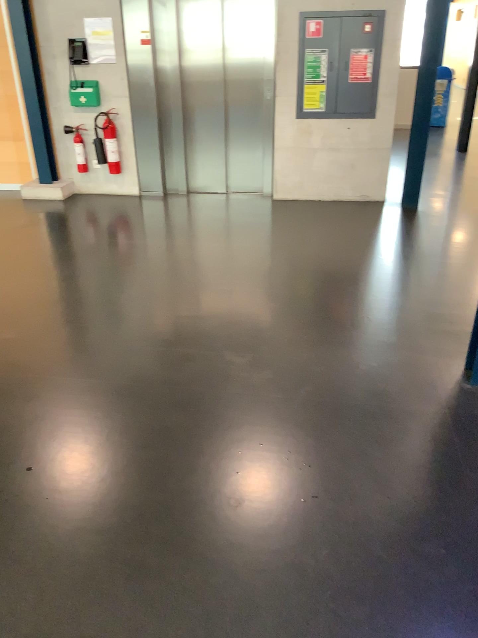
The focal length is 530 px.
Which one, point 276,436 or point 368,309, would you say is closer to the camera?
point 276,436

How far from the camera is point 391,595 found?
5.43ft

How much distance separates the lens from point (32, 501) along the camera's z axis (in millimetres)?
2014

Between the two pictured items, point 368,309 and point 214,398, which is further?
point 368,309

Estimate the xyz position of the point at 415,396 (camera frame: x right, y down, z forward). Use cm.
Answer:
(86, 41, 258)

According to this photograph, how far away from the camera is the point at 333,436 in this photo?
7.65 ft

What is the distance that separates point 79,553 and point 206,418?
83cm

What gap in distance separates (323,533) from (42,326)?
219cm

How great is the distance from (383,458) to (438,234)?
10.0ft

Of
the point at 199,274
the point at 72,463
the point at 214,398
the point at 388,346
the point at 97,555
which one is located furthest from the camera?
the point at 199,274

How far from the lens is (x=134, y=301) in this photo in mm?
3600

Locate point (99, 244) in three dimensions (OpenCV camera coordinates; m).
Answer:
(-1.21, -0.59, 4.64)

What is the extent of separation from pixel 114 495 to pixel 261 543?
0.60m

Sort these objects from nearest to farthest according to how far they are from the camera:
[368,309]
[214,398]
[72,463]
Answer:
[72,463]
[214,398]
[368,309]

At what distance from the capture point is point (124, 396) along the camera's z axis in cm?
262

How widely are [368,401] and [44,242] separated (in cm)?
338

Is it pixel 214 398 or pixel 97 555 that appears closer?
pixel 97 555

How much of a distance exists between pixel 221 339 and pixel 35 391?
106cm

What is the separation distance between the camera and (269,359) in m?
2.92

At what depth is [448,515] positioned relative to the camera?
1933 mm

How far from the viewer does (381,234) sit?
187 inches

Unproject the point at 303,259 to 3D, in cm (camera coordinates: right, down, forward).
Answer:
(53, -42, 424)

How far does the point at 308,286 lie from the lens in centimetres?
376
